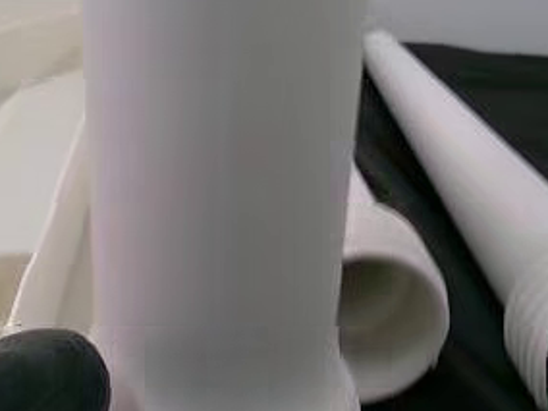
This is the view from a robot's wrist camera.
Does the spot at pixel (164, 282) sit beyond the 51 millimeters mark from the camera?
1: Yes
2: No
1: Yes

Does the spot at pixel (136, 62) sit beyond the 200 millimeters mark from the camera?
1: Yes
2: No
2: No

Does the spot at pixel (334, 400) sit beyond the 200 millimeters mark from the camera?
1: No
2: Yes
1: No

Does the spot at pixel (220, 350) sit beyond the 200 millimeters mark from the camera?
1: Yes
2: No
2: No

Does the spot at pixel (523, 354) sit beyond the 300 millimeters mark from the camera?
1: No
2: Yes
1: No

